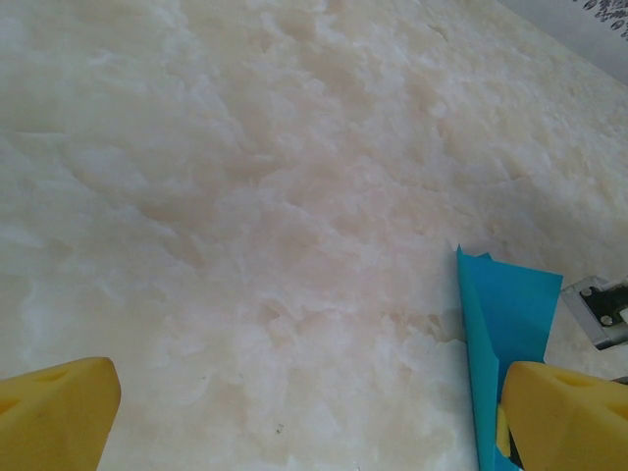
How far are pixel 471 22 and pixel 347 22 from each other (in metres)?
0.19

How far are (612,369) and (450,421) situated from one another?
218 millimetres

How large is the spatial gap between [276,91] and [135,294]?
179 millimetres

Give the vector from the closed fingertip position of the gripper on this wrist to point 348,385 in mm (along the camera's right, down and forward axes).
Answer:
(26, 61, 157)

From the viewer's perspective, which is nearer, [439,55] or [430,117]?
[430,117]

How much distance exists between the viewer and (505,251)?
13.96 inches

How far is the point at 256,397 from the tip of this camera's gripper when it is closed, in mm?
146

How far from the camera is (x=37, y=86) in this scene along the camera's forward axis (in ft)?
0.72

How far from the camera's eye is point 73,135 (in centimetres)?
22.1

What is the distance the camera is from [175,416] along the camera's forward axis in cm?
20.3

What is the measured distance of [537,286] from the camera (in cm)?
30.8

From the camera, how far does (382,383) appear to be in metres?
0.26

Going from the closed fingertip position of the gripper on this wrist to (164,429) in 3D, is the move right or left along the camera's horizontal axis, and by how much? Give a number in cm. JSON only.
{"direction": "left", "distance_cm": 7.5}

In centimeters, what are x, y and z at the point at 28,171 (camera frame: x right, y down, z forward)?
(-15.1, -3.7, 20.7)

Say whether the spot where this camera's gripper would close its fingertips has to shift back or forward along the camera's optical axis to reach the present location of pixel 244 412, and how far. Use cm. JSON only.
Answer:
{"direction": "forward", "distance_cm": 12.5}

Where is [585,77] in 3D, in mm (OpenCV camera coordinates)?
(388, -226, 533)

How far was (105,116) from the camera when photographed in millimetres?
232

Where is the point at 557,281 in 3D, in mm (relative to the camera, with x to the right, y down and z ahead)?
(202, 34, 308)

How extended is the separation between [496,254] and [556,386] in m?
0.30

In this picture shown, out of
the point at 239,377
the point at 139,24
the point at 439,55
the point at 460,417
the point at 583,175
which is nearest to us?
the point at 239,377

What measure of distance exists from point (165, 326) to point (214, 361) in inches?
1.34

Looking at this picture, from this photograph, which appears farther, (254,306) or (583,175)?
(583,175)

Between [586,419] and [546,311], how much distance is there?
0.28m

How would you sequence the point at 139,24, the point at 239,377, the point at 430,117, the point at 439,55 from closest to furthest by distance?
the point at 239,377 → the point at 139,24 → the point at 430,117 → the point at 439,55

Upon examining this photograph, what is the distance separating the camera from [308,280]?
0.26 m

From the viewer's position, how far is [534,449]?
0.08 metres

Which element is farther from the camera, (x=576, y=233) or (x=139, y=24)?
(x=576, y=233)
